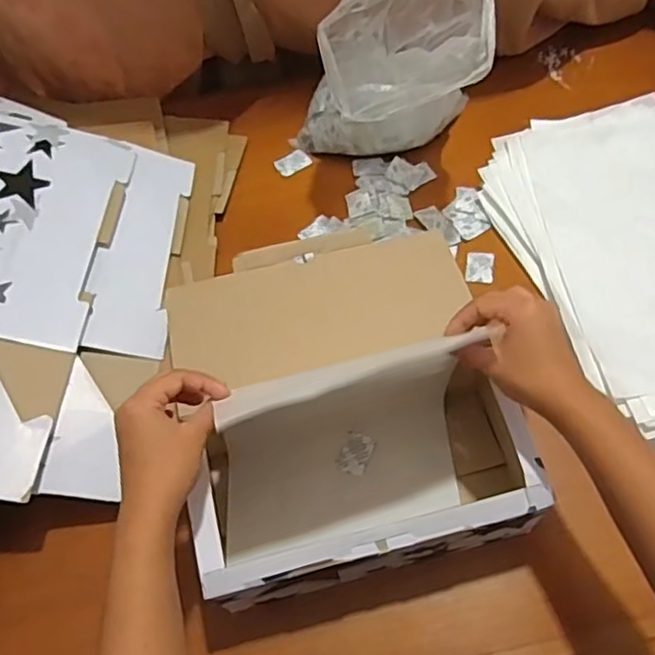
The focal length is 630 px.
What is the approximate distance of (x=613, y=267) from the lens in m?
0.672

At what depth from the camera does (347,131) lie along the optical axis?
782 millimetres

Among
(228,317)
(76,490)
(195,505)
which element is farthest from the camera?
(228,317)

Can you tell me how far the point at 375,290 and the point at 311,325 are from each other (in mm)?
72

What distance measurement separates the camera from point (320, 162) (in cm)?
81.3

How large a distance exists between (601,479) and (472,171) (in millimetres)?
465

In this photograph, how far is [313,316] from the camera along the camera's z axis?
0.632 metres

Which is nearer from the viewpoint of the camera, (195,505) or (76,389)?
(195,505)

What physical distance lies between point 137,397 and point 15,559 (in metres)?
0.279

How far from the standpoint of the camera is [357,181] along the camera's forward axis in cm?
79.2

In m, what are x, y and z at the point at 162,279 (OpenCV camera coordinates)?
(-0.177, -0.051, 0.689)

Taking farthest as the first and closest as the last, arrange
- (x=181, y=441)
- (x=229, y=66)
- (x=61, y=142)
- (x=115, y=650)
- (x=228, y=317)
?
(x=229, y=66)
(x=61, y=142)
(x=228, y=317)
(x=181, y=441)
(x=115, y=650)

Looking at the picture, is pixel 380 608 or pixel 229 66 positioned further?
pixel 229 66

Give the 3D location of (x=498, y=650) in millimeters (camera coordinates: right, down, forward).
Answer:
(147, 277, 528)

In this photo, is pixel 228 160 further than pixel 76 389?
Yes

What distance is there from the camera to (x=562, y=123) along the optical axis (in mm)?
764

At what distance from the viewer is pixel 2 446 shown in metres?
0.548

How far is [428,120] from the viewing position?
30.27 inches

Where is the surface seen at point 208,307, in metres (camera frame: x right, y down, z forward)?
(-0.116, -0.019, 0.622)

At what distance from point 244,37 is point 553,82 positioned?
408mm

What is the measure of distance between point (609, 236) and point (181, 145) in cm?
52.0

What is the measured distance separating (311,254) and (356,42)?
27.5cm

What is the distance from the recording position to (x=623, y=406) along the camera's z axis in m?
0.591
